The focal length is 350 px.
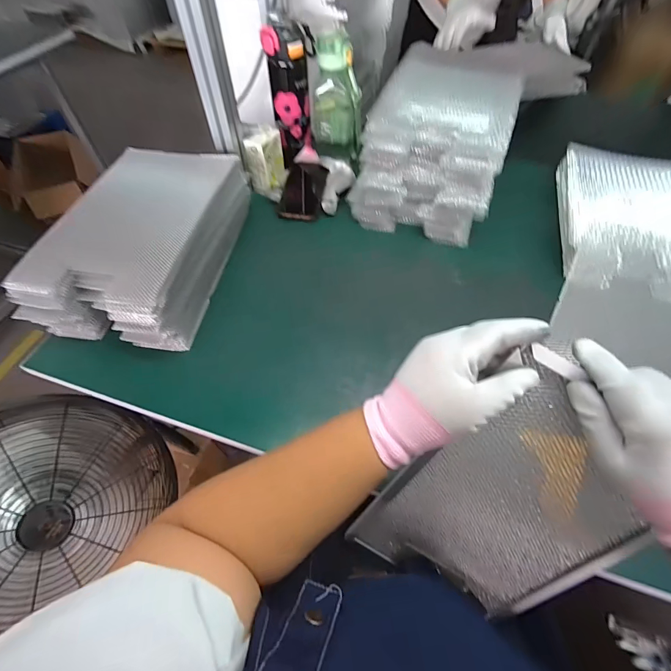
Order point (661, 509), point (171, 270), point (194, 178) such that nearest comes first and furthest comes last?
1. point (661, 509)
2. point (171, 270)
3. point (194, 178)

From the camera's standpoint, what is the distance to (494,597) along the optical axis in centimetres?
40.7

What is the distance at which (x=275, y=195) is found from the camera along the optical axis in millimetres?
694

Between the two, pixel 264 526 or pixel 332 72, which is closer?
pixel 264 526

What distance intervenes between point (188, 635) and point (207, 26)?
682 mm

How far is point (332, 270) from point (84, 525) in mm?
664

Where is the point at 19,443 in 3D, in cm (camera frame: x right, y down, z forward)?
(-58.6, 20.1, 64.8)

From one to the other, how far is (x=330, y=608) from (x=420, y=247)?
0.549 meters

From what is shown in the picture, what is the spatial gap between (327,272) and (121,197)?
0.349m

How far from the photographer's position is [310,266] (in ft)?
2.022

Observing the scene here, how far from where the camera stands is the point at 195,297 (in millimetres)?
529

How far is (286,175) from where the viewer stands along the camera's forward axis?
2.379ft

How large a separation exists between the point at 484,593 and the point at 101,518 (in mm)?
684

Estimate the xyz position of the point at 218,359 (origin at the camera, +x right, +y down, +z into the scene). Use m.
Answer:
(-0.180, 0.037, 0.536)

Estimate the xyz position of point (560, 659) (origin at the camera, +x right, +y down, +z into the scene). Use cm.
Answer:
(26.0, 37.4, 40.4)

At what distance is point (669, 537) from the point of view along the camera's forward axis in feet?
0.762

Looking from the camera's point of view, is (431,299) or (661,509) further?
(431,299)

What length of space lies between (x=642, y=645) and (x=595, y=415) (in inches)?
18.32

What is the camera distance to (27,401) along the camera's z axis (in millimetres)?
708

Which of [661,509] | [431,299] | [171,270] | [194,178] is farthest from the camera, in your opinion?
[194,178]

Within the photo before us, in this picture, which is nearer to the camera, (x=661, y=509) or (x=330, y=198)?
(x=661, y=509)

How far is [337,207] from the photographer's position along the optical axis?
0.689 meters

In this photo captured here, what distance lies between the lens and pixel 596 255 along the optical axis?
0.570 m
